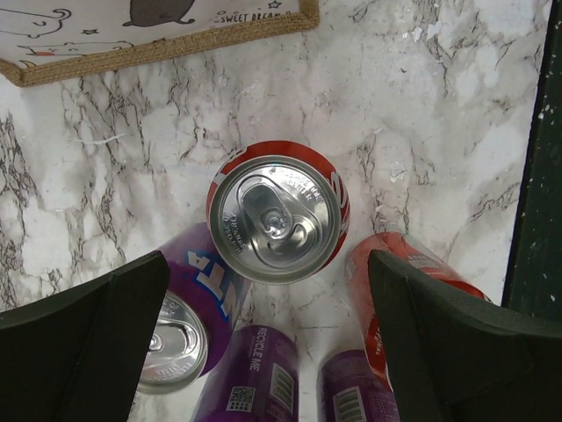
What's the lateral misalignment of the red can at (277, 201) relative to the jaws?
Answer:
Right by 0.5 cm
Say whether the purple beverage can at (252, 387) is less than 5 cm from the pincer tips.
1. Yes 2. No
Answer:
2. No
how far forward along the approach axis is the red can at (277, 201) relative to the finger tips
Answer:
1.2 cm
